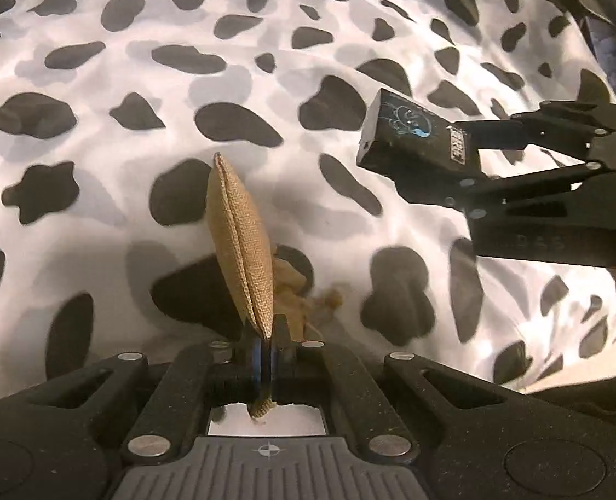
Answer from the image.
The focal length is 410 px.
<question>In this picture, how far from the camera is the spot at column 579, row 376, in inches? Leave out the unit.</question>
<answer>17.7</answer>
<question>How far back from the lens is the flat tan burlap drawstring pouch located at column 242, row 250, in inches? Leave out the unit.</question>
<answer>5.1</answer>
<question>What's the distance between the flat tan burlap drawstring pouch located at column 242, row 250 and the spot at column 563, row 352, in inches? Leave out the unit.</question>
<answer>18.4</answer>
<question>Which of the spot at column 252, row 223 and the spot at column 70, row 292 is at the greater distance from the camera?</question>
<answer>spot at column 70, row 292</answer>
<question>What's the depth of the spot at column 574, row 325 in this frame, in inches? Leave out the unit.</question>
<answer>15.3</answer>
